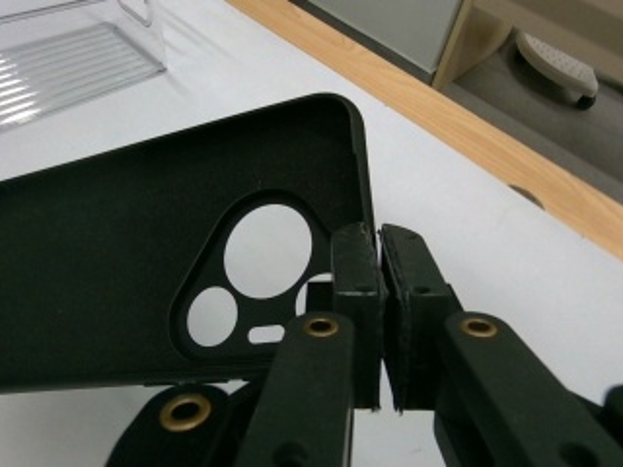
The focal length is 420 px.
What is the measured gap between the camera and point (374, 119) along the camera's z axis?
14.81 inches

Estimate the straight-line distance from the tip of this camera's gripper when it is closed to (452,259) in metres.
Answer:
0.199

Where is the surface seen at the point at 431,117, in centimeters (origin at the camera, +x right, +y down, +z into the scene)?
(12.3, -11.8, 42.5)

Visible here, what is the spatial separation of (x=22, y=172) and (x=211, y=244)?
0.246 metres

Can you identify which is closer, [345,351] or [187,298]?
[345,351]

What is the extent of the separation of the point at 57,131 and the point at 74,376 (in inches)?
10.46

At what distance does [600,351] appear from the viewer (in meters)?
0.261

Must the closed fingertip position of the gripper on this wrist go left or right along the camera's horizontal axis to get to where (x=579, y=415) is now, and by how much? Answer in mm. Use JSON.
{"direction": "right", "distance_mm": 16}

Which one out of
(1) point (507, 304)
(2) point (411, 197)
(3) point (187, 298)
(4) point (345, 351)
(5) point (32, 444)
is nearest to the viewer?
(4) point (345, 351)

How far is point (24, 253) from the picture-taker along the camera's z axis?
0.494ft

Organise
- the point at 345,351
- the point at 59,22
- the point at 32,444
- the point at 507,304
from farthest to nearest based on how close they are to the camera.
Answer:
the point at 59,22, the point at 507,304, the point at 32,444, the point at 345,351

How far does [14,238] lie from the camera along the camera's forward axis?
0.515 feet

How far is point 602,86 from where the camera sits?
1.721 metres

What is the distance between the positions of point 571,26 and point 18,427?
142.8 cm

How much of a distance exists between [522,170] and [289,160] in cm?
35.2

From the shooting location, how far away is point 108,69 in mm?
368

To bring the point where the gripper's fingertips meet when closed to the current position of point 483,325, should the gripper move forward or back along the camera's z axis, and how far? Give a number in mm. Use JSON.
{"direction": "back", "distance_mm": 44}

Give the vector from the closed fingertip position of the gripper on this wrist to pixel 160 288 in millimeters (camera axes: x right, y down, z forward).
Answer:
(-56, 9, 5)

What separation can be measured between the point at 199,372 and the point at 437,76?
5.128 feet

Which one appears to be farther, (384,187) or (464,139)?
(464,139)

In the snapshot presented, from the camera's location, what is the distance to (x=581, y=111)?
1.587 meters

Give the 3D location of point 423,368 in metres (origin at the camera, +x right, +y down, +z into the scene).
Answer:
(0.020, 0.024, 0.074)

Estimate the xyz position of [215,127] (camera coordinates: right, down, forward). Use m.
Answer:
(-0.028, -0.031, 0.126)

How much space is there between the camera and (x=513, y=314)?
10.64 inches

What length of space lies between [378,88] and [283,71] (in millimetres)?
106

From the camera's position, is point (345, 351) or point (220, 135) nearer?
point (345, 351)

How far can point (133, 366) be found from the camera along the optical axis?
0.108 m
